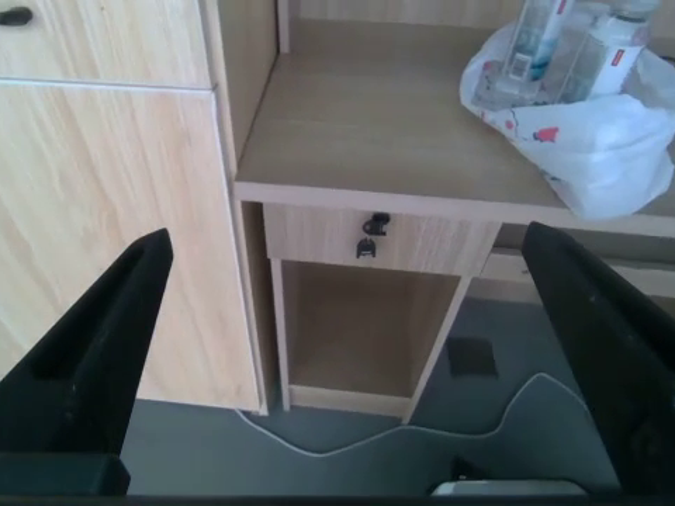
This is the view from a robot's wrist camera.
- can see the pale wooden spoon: no
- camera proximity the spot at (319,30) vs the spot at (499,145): the spot at (499,145)
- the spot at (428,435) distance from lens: 95.7 cm
